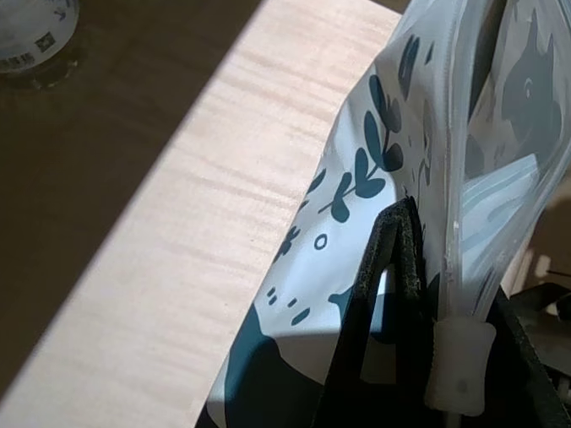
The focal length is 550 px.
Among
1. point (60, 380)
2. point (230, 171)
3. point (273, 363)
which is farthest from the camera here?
point (230, 171)

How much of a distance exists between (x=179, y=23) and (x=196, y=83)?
42 millimetres

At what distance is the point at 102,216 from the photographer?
30.1 centimetres

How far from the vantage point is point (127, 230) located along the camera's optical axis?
0.298m

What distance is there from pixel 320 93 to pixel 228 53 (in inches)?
2.31

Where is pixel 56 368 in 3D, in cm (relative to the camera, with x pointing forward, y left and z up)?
(27.5, 10.6, -7.3)

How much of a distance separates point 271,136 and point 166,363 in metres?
0.132

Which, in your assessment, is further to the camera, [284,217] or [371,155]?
[284,217]

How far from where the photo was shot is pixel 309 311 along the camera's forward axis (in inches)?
5.24

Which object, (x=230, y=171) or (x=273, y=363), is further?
(x=230, y=171)

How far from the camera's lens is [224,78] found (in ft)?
1.076

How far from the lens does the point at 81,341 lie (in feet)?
0.916

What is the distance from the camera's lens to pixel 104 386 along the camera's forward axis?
27.2 centimetres

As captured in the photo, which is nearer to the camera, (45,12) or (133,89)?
(45,12)

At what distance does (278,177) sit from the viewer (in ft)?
1.006

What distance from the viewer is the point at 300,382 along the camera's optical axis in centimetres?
13.3

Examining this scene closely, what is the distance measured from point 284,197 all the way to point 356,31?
0.117m

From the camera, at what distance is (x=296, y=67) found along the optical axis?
0.330 meters

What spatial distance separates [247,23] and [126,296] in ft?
0.570

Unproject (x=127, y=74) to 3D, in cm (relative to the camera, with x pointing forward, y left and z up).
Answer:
(33.0, 8.6, 7.8)

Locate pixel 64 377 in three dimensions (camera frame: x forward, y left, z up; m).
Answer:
(0.273, 0.102, -0.077)

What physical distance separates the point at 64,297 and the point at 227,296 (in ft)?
0.257

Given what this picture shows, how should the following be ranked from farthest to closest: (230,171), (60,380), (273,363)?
(230,171) → (60,380) → (273,363)
